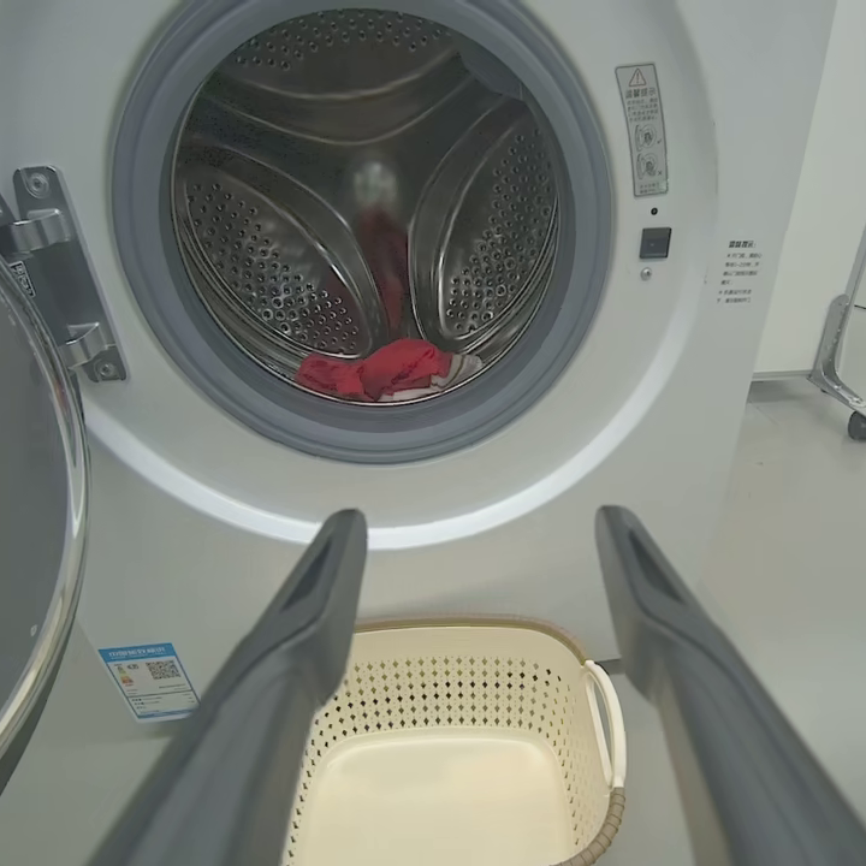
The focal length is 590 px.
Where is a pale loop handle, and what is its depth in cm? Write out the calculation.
Location: (611, 741)
Endpoints: (598, 666), (620, 786)
Size in the image = √((620 − 598)² + (786 − 666)²) = 122 px
Physical size ≈ 8.0 cm
Depth = focal length × physical size ÷ size in the image = 590 × 8.0 ÷ 122 = 38.7 cm
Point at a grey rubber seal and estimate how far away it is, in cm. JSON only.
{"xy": [339, 431], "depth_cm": 43.7}
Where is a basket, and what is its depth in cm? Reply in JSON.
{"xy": [462, 765], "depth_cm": 51.5}
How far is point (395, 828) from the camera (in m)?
0.475
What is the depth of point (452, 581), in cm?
49.5
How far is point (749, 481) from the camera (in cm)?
92.1
